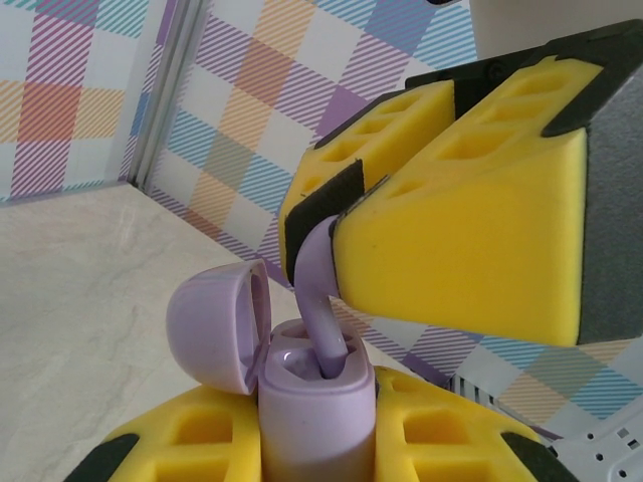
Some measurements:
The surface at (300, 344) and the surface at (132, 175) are 84 cm apart.
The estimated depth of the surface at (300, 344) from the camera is 7 cm.
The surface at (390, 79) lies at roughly 63 cm from the camera.
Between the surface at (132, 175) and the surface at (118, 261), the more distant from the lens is the surface at (132, 175).
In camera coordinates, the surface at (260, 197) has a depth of 76 cm.
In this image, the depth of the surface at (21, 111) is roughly 54 cm.
